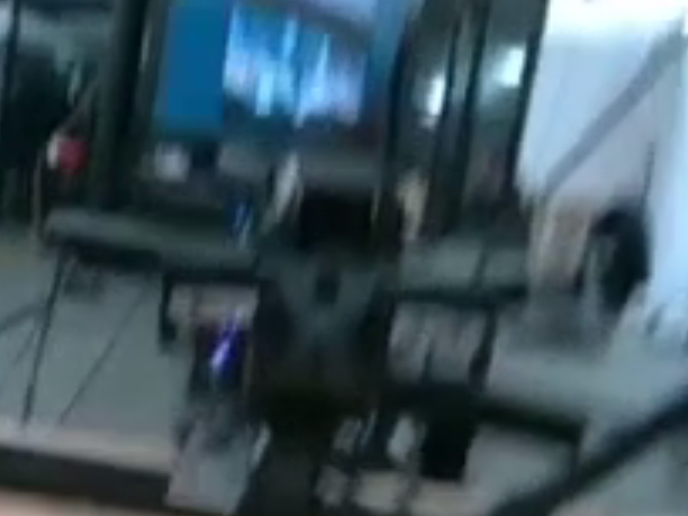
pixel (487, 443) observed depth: 112 centimeters
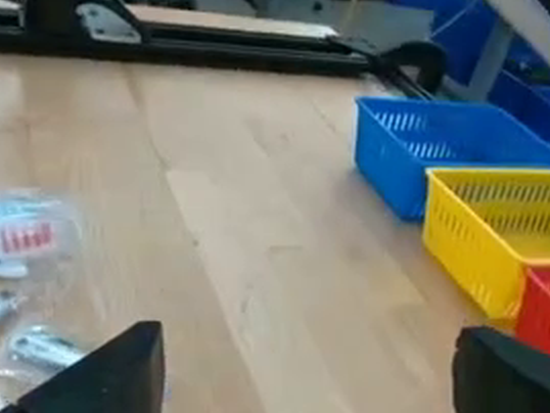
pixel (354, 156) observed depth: 57 centimeters
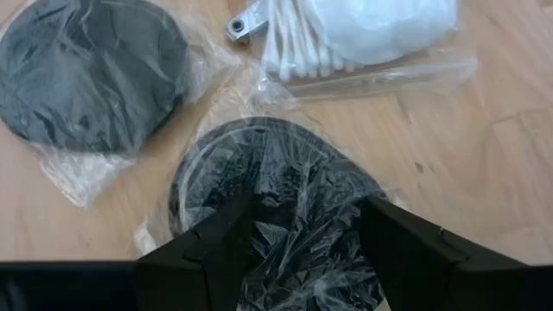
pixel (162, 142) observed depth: 13 centimeters
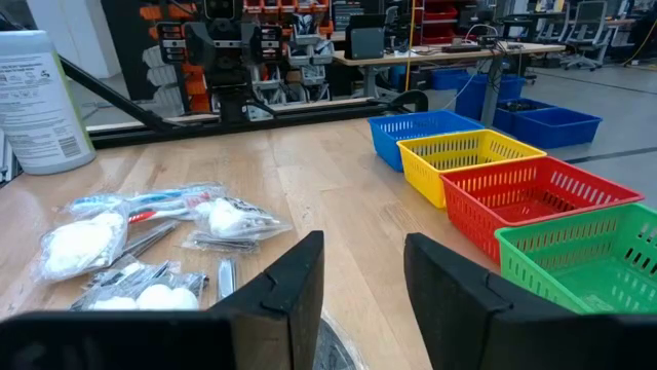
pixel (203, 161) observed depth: 57 centimeters
